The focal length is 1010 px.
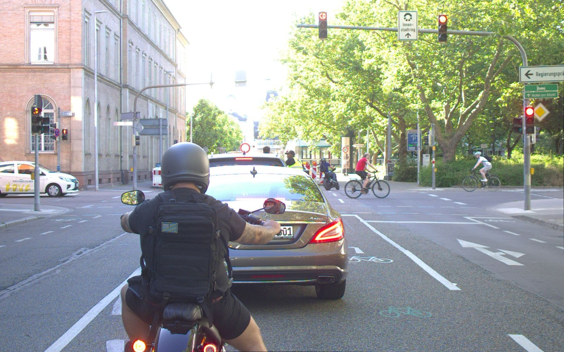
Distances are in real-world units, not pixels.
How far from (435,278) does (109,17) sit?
43.3 m

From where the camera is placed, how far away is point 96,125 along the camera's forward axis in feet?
167

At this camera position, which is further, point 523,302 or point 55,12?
point 55,12

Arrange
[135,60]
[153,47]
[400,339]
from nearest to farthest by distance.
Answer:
[400,339], [135,60], [153,47]

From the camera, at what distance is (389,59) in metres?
59.5

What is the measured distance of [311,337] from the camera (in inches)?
340

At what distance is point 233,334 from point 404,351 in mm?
3108

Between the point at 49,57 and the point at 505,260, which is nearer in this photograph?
the point at 505,260

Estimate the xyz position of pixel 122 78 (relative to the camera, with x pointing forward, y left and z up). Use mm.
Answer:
(57664, 9047, 5359)

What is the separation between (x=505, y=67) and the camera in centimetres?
6330

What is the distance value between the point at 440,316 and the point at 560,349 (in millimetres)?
1756

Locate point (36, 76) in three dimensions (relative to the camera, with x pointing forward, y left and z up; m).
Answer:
(48.36, 11.68, 4.59)

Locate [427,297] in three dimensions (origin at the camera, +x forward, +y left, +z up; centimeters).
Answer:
(1116, -163, -138)

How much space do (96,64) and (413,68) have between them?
17299 mm

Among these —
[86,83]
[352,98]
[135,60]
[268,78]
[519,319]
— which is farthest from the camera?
[352,98]

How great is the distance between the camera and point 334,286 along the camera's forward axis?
10451mm

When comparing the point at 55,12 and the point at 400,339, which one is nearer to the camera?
the point at 400,339

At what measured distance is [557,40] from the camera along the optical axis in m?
49.9

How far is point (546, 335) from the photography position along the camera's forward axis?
29.4 feet

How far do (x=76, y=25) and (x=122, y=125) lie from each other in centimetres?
1027

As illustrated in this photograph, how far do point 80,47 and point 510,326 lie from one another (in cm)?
4133

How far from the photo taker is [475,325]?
9.33m

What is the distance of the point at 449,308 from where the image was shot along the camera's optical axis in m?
10.4
